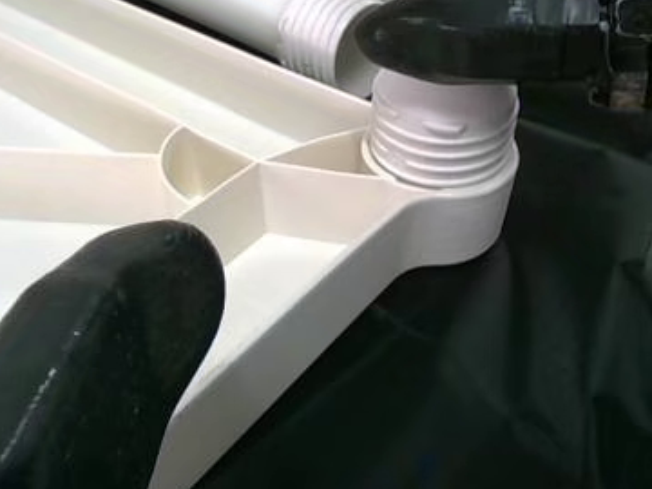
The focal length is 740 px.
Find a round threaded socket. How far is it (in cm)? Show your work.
Position in the image: (441, 167)
Edge pixels: (368, 124), (510, 141)
Apparent size = √((510 - 368)² + (141 - 124)²) = 143 px
Real size ≈ 4.1 cm
Depth = focal length × real size / apparent size = 740 × 4.1 / 143 = 21.2 cm
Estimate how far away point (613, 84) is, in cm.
18.2
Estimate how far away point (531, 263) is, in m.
0.235
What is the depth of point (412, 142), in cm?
20.8
